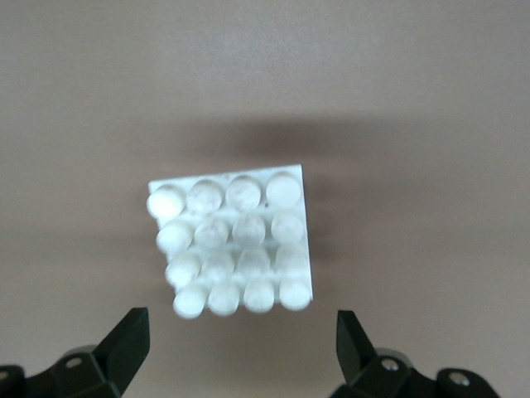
For my lab report, what is the width of the block at 233,240, in cm? Roughly is fine.
12
Depth of the block at 233,240 from the viewer, in cm? Roughly is fine.
28
